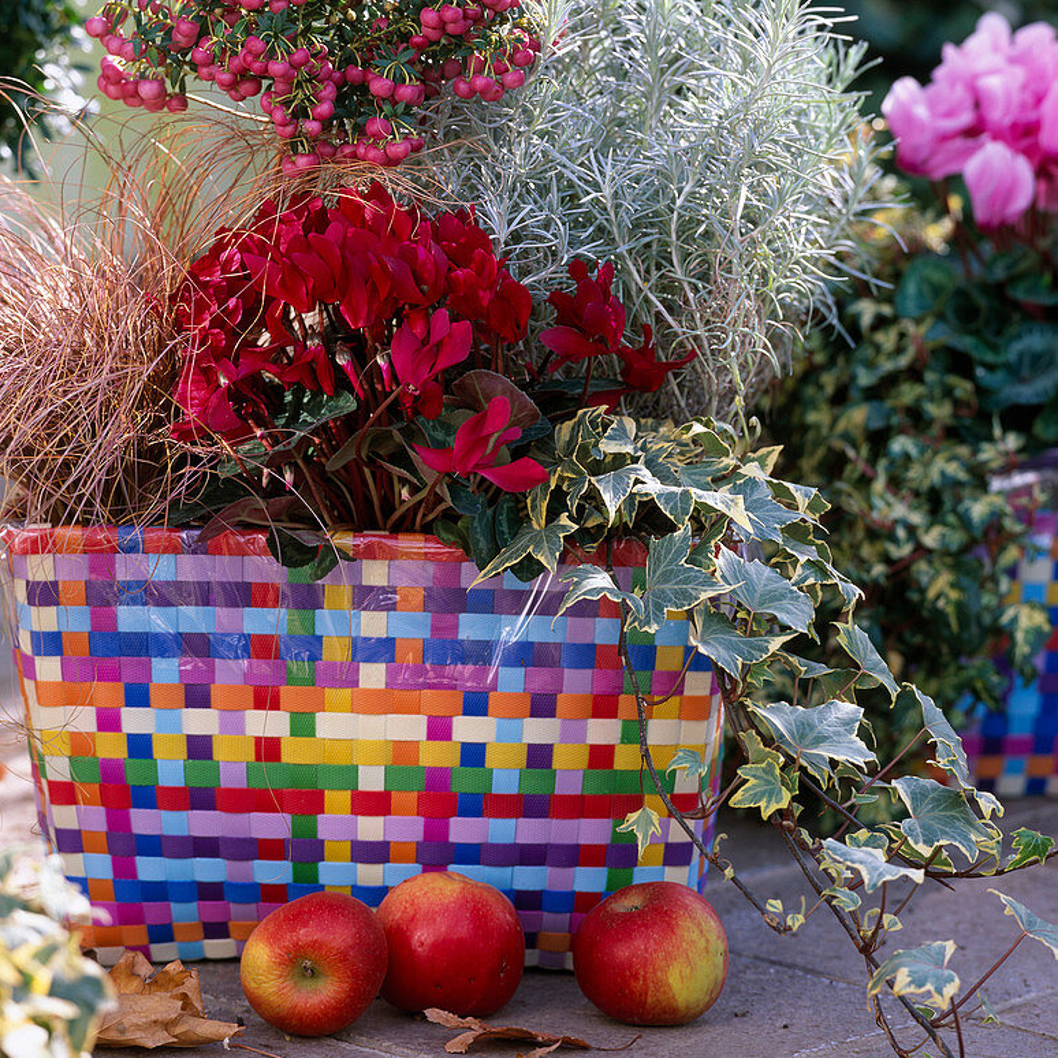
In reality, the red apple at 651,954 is 2.9 inches wide.
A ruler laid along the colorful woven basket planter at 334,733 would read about 13.6 inches.
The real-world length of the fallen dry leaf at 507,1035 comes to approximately 3.9 inches.
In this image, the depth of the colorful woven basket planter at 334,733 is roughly 44.1 inches.
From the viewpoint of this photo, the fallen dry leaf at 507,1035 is 42.0 inches away.
